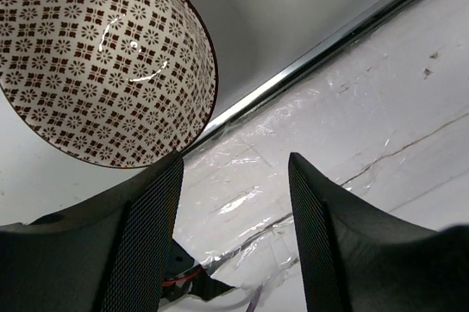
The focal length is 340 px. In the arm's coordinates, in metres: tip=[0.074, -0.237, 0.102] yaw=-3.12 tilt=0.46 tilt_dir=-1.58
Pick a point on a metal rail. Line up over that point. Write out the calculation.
Metal rail: pixel (318, 55)
Going straight down, the gripper lands at: (239, 86)
Gap right in the image: about 0.053 m
Gap up in the image: about 0.023 m
Image right, in the arm's axes = (cos(yaw), sin(yaw)) = (cos(-3.12), sin(-3.12)) = (-1.000, -0.022)
Image up, in the arm's axes = (-sin(yaw), cos(yaw)) = (0.022, -1.000)
Move = gap right * image right + gap up * image up = 0.053 * (-1.000, -0.022) + 0.023 * (0.022, -1.000) = (-0.052, -0.024) m
Goal = tip + move = (0.074, -0.237) + (-0.052, -0.024) = (0.022, -0.261) m
Distance to move = sqrt((-0.052)^2 + (-0.024)^2) = 0.057 m
Already lined up (within 0.02 m)? 0.057 >= 0.02, so no
